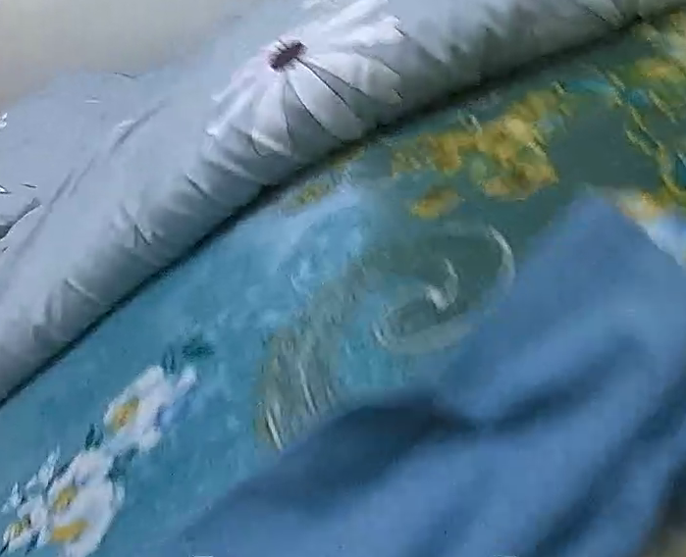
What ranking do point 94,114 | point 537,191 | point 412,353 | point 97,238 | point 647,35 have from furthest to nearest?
point 94,114
point 97,238
point 647,35
point 537,191
point 412,353

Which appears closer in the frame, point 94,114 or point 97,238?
point 97,238

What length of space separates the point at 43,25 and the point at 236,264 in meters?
1.52

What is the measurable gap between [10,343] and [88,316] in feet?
0.36

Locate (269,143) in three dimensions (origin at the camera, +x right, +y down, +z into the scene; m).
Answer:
(-0.057, -0.107, 0.465)

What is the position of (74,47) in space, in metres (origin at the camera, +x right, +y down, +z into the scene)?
(-0.760, -0.711, 1.554)

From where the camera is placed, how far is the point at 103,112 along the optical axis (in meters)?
1.20

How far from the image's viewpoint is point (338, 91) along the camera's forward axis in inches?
17.45

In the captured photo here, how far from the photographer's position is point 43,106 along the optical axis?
1.24 meters

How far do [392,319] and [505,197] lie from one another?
9.4 centimetres

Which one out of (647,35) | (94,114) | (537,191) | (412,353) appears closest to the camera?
(412,353)

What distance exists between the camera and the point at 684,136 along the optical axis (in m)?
0.28

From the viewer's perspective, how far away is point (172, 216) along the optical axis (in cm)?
49.8

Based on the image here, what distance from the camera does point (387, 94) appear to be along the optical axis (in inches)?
17.20

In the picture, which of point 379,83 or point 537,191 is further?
point 379,83

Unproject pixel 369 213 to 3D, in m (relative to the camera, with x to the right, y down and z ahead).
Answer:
(0.017, -0.042, 0.389)

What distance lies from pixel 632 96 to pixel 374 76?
18.5cm

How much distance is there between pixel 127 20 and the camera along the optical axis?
1.53 meters

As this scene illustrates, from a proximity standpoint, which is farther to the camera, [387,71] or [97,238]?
[97,238]

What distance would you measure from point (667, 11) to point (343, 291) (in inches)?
12.73

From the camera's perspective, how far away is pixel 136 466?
1.132ft

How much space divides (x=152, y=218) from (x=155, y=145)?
0.14 m

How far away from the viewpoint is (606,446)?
158mm
